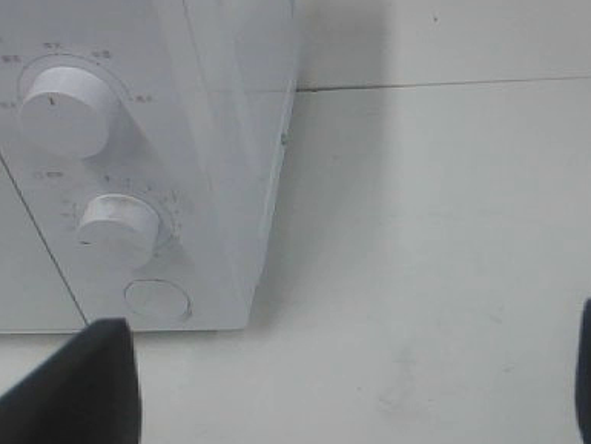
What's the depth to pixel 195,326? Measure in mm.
392 mm
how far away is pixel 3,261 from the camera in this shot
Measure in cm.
36.8 cm
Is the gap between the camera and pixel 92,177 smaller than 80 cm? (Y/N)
Y
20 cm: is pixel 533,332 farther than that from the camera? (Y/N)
Y
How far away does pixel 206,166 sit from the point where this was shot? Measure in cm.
32.6 cm
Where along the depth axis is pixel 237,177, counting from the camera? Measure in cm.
37.3 cm
